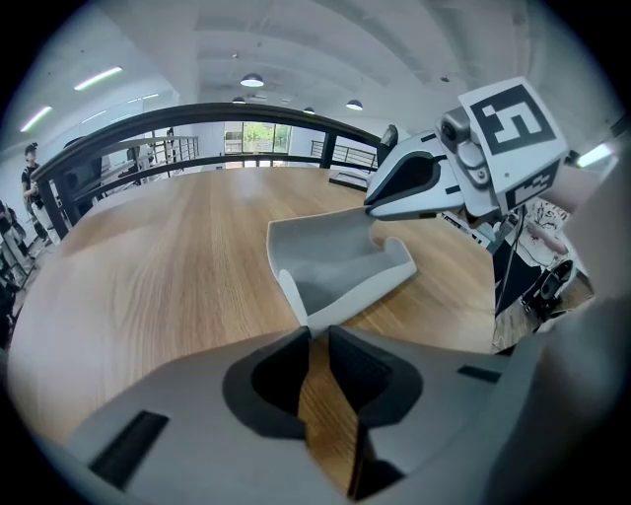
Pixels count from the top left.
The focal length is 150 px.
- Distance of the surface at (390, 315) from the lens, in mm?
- Looks like 132 millimeters.
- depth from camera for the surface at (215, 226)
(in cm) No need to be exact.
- Looks like 20 centimeters.
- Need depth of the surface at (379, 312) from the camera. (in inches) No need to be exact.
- That's 5 inches.
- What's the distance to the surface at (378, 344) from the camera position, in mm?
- The surface at (378, 344) sits about 69 millimeters away.
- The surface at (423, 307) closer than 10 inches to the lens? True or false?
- true
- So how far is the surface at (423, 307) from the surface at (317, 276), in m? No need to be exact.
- About 0.13 meters, straight-line.
